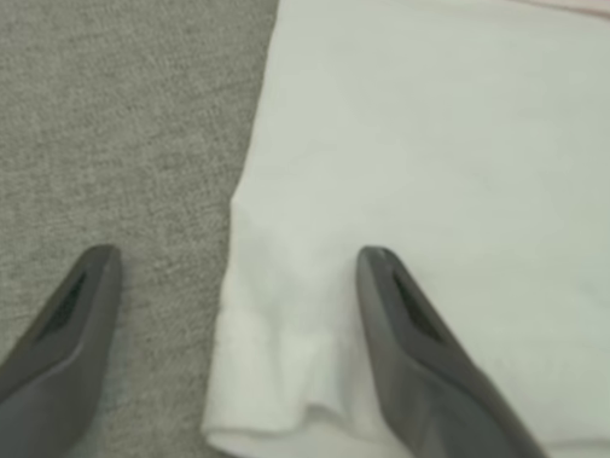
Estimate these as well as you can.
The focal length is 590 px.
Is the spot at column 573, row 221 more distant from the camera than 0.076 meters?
Yep
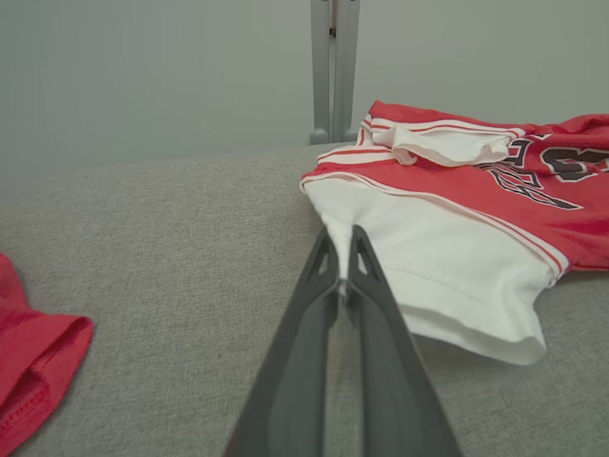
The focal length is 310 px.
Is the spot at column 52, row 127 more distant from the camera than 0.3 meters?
Yep
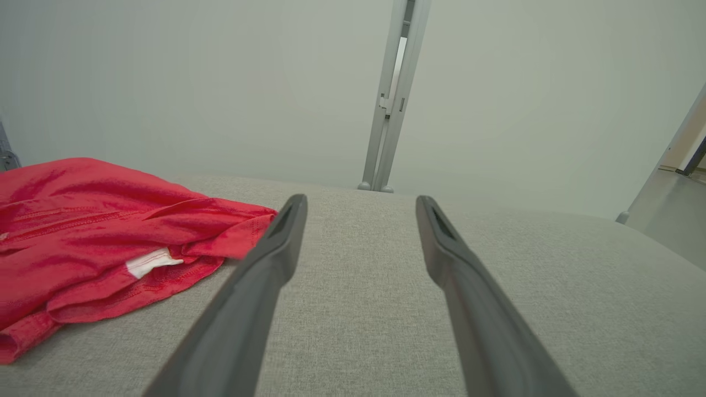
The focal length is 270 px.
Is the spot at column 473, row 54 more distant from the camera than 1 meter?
Nope
